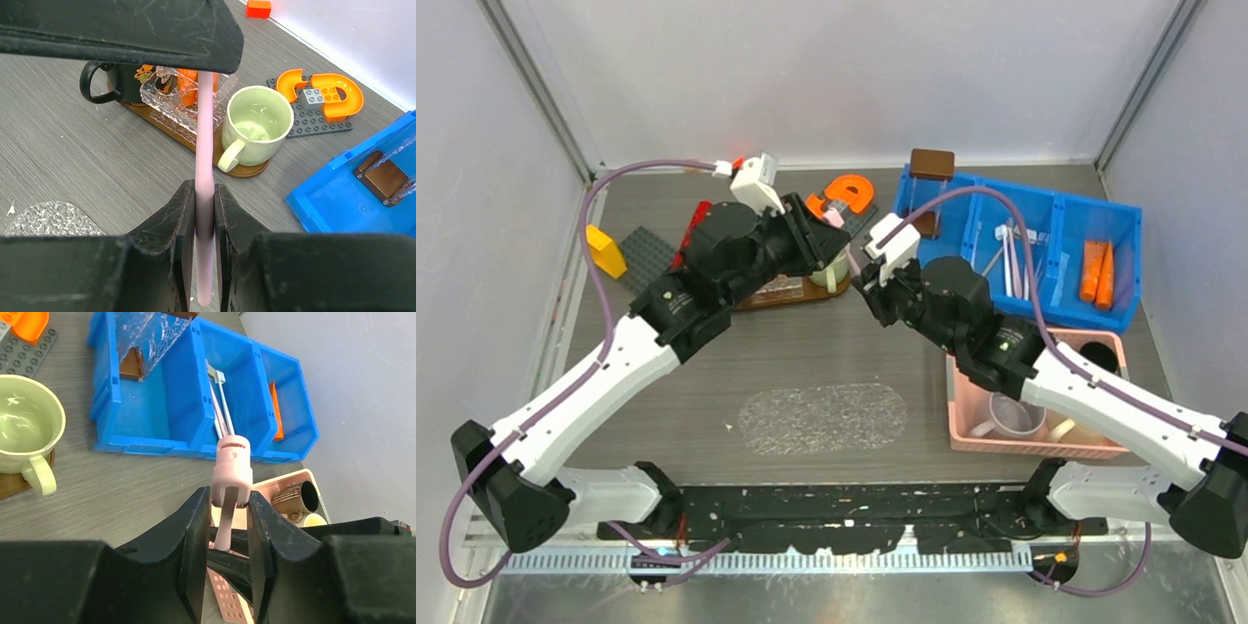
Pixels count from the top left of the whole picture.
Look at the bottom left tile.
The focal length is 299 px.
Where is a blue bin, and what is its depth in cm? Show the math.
Pixel: (167, 410)
Endpoints: (198, 457), (208, 321)
Apparent span = √((208 - 198)² + (457 - 321)²) = 136 px
Real span ≈ 24.9 cm
Distance from the camera = focal length · real span / apparent span = 299 · 24.9 / 136 = 54.7 cm
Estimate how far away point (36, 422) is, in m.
0.37
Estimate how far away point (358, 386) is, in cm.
69.0
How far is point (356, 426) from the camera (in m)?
0.71
